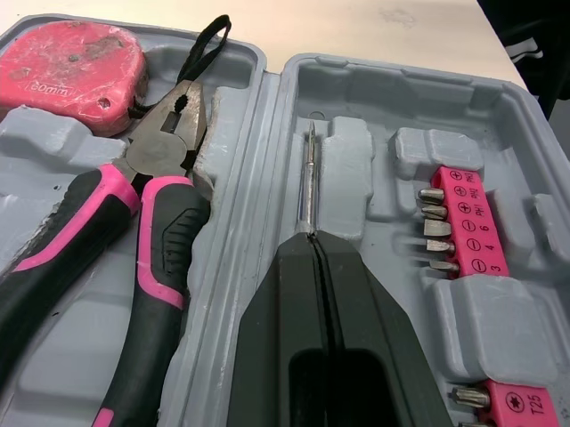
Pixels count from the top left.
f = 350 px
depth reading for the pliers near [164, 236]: 0.105m
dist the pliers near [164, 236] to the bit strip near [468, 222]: 0.104m
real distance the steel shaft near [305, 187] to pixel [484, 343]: 0.076m
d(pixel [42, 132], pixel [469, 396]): 0.168m
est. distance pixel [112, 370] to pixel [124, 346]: 0.010m
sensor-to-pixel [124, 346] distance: 0.091m
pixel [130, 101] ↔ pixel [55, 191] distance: 0.048m
